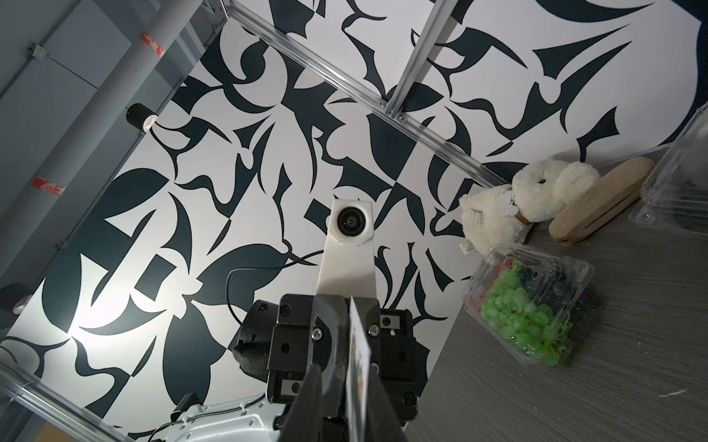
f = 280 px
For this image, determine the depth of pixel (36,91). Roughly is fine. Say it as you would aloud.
seventy-seven inches
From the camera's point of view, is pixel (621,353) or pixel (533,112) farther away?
pixel (533,112)
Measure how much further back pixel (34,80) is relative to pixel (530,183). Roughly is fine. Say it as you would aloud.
fifty-three inches
